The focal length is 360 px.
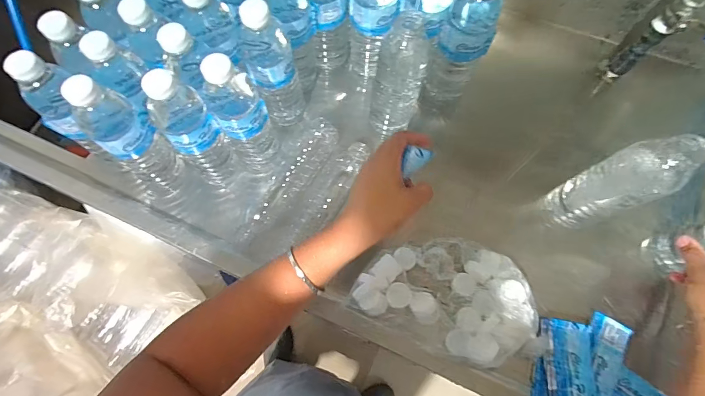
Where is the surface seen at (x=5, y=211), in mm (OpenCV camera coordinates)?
(-827, 32, 807)

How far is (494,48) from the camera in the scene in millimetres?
747

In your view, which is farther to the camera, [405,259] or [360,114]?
[360,114]

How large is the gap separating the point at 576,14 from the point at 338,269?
23.50 inches

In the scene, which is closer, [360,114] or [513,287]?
[513,287]

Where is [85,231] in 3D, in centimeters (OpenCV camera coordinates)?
(-64.0, 8.1, 82.4)

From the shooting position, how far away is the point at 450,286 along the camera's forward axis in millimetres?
491

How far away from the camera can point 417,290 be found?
46.9 cm

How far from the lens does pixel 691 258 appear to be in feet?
1.424

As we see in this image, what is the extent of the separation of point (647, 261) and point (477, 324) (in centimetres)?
25.7

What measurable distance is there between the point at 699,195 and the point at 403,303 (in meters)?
0.463

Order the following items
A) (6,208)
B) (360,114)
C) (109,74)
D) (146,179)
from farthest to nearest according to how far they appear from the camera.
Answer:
1. (6,208)
2. (360,114)
3. (146,179)
4. (109,74)

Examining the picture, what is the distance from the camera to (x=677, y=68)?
0.650 metres

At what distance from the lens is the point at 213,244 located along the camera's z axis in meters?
0.504

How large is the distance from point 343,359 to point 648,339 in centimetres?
95.0

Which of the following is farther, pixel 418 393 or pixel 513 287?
pixel 418 393

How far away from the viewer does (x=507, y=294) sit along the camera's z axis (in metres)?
0.455

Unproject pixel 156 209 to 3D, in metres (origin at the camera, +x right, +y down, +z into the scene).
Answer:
(-0.295, 0.017, 0.522)

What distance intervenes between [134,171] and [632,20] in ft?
2.666

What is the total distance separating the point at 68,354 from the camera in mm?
873

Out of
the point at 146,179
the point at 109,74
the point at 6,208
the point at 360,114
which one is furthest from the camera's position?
the point at 6,208

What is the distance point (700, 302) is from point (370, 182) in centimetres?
36.3

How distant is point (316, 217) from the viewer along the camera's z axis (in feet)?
1.557
